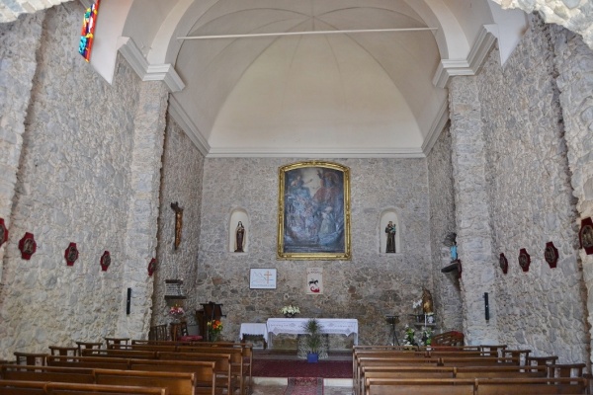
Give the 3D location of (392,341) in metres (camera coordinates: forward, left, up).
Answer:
(12.95, -2.71, -4.05)

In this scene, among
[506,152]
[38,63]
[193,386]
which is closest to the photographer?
[193,386]

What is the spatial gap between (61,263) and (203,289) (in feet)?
23.6

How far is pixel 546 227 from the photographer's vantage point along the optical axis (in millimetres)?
6082

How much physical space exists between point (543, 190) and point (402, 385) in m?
3.67

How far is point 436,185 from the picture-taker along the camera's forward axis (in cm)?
1304

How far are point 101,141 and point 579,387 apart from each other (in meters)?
7.64

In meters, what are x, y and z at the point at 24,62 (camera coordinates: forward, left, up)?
(5.46, 3.24, 1.60)

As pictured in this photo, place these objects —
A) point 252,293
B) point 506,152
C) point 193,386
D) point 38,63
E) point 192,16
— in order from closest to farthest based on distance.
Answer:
1. point 193,386
2. point 38,63
3. point 506,152
4. point 192,16
5. point 252,293

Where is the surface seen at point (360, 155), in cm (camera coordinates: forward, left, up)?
(1442, -200, 132)

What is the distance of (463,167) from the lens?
8.78 metres

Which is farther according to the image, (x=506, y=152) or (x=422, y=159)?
(x=422, y=159)

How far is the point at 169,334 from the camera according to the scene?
10656mm

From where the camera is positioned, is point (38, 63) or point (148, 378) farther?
point (38, 63)

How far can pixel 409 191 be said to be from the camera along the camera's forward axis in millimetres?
14156

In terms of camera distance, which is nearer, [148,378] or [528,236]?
[148,378]

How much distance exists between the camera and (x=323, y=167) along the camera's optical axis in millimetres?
14492

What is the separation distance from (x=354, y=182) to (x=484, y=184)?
5.92 meters

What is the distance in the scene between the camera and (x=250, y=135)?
14.8m

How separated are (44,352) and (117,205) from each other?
2956 mm

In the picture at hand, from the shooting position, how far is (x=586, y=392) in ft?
13.7

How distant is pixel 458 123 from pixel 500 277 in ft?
9.93

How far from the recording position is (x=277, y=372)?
912 centimetres
